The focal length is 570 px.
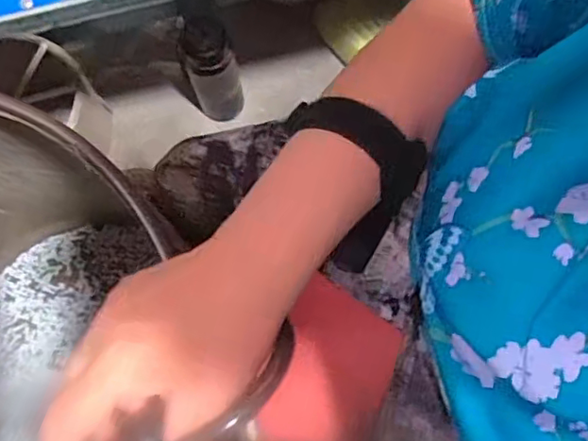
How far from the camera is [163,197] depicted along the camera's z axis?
1.877 feet

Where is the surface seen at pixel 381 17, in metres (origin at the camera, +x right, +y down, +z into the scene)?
(0.156, -0.361, 1.027)

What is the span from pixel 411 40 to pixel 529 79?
8.3 centimetres

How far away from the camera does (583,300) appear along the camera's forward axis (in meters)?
0.225

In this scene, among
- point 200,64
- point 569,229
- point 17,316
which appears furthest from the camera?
point 17,316

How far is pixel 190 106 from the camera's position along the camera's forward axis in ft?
3.482

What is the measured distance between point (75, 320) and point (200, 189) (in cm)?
54.0

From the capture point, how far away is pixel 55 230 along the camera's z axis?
992mm

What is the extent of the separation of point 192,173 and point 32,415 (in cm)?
59.1

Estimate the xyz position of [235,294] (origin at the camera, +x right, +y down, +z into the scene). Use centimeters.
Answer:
(-2.5, 3.1, 24.2)

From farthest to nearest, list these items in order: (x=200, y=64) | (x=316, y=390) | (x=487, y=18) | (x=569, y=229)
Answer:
1. (x=200, y=64)
2. (x=316, y=390)
3. (x=487, y=18)
4. (x=569, y=229)

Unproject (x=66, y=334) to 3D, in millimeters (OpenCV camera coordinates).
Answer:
(-383, 192, 961)

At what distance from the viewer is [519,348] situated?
0.240m

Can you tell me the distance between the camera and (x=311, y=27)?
3.425 feet

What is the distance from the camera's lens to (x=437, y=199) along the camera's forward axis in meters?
0.295

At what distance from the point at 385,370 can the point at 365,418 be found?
4.4cm

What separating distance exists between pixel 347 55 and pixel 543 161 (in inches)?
35.39

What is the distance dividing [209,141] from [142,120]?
0.545 meters

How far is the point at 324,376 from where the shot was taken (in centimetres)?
51.7

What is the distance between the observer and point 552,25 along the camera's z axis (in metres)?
0.256

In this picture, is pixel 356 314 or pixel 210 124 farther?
pixel 210 124

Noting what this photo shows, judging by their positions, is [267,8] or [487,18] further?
[267,8]

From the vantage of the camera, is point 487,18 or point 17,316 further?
point 17,316
